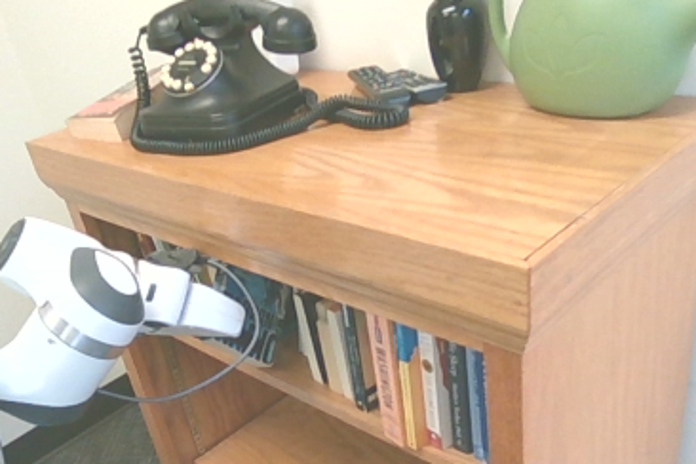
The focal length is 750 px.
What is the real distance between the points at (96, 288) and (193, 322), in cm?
13.8
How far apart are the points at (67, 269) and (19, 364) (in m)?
0.104
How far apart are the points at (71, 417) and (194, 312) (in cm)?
17.0
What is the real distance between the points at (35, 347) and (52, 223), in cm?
13.8
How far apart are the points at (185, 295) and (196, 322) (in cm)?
3.2
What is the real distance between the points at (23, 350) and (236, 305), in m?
0.235
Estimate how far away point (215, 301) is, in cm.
84.3
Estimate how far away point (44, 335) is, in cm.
72.3
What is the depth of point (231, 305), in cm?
85.6
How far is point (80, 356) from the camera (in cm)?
72.8
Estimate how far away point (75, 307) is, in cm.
71.0
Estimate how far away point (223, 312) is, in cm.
84.9
